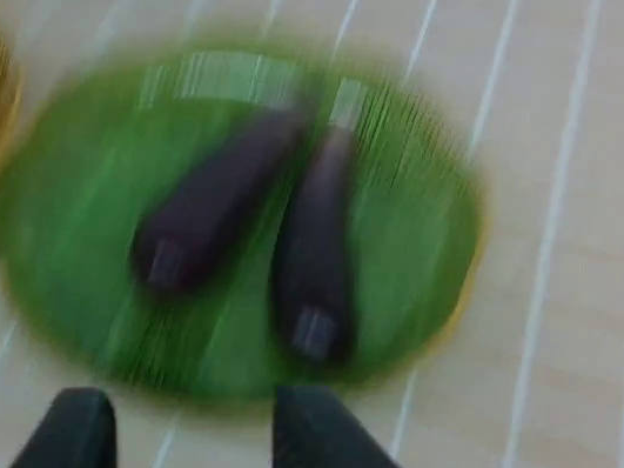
Depth ordering question: point (44, 226) in front of point (585, 78) relative to the camera? Answer yes or no.
Yes

the camera and point (233, 463) more than 30 centimetres apart? Answer yes or no.
Yes

Which sits closer to the camera, point (5, 19) or point (623, 362), in this frame?
point (623, 362)

